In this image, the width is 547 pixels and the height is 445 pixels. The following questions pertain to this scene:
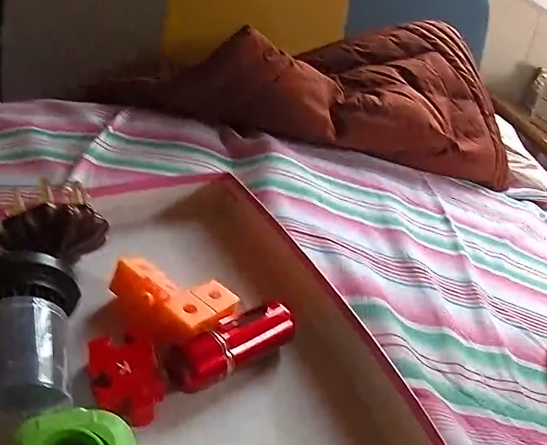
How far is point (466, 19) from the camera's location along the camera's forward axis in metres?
0.990

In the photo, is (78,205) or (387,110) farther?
(387,110)

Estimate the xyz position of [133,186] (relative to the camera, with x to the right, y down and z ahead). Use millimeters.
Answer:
(-93, -27, 299)

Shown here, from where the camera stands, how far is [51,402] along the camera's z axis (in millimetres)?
153

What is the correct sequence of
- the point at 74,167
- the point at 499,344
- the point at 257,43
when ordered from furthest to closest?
the point at 257,43
the point at 74,167
the point at 499,344

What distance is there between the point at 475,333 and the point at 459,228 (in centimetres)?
16.2

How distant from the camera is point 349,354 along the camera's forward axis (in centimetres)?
23.7

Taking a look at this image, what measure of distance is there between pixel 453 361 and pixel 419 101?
37.9cm

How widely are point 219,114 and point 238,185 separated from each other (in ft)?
0.599

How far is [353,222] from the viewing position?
389mm

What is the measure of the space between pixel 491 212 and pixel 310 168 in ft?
0.816

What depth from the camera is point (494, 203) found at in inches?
21.72

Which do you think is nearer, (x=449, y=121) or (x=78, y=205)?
(x=78, y=205)

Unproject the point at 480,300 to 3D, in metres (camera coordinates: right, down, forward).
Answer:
(0.175, 0.053, 0.351)

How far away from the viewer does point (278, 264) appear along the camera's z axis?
0.287 m

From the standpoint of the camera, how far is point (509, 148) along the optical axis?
73.9 centimetres

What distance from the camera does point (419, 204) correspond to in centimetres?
46.9

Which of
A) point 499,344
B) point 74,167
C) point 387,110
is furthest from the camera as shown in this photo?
point 387,110

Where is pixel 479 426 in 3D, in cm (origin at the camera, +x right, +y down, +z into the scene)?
(13.3, 11.3, 24.0)

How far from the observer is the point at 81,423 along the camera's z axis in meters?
0.141

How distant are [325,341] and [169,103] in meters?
0.330

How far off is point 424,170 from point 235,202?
0.314 metres
